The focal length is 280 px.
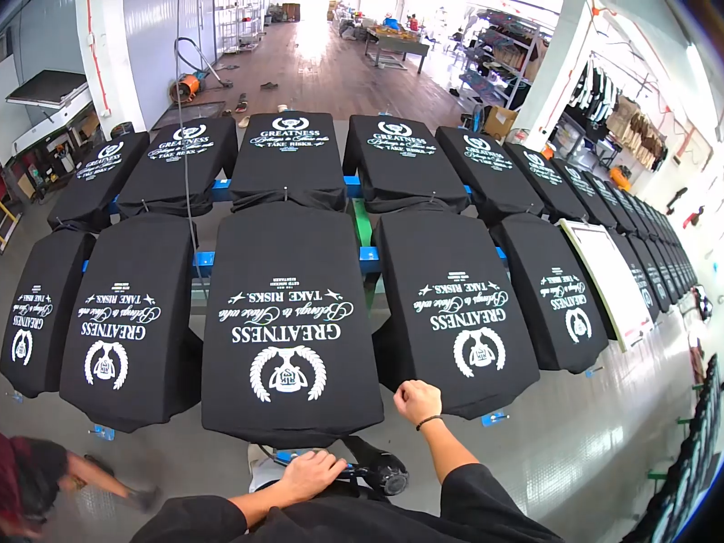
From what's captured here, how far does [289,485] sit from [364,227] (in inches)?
33.60

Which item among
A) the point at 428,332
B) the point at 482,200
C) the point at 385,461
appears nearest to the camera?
the point at 385,461

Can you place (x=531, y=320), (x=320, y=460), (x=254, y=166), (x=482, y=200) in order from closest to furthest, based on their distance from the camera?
(x=320, y=460), (x=531, y=320), (x=254, y=166), (x=482, y=200)

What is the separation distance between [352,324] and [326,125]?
965 millimetres

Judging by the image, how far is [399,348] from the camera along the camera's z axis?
0.711m

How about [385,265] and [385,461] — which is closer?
[385,461]

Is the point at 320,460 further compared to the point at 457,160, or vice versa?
the point at 457,160

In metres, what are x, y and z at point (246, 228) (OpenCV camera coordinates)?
(-0.340, -0.130, 0.772)

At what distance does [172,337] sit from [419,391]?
0.612m

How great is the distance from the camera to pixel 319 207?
34.64 inches

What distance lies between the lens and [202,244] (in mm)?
1777

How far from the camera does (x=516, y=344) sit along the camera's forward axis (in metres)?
0.714

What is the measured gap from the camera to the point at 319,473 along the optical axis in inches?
16.20

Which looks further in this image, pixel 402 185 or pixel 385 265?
pixel 402 185

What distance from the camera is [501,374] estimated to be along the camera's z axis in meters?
0.660

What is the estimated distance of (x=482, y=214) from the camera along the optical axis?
1155 millimetres

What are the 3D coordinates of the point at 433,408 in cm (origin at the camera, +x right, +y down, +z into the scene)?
(16.2, 30.0, 54.7)

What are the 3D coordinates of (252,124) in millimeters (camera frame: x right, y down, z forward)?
(-503, -697, 1109)

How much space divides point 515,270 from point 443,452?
73.6cm

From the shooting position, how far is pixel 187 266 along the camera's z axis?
0.713 metres

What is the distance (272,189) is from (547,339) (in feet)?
3.502

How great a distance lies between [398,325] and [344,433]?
0.319 metres

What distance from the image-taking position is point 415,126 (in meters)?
1.324
